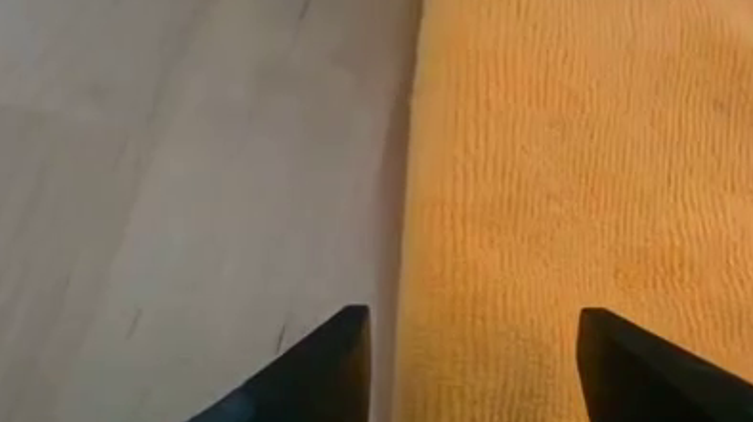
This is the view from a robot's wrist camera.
[INFO] Image-frame vertical shift to point the gripper at the orange towel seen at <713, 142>: Up.
[INFO] the orange towel lateral side vs the fingertips: Right.
[INFO] fingertip plane to the orange towel: 5.9 centimeters.
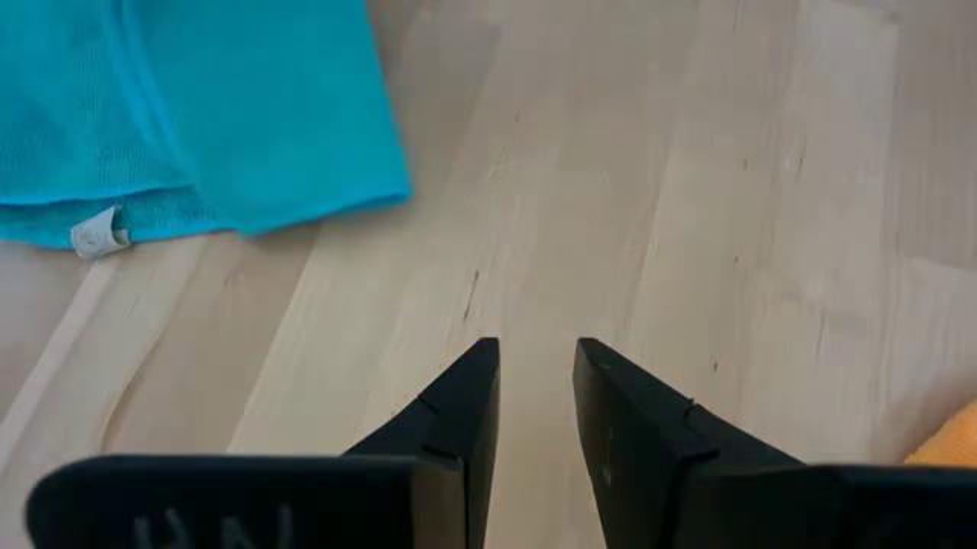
[INFO] Image-frame vertical shift to point the gripper at the orange towel seen at <948, 450>: Down.
[INFO] the orange towel seen at <948, 450> lateral side vs the fingertips: Right.
[INFO] fingertip plane to the teal towel seen at <194, 112>: 13.6 centimeters.
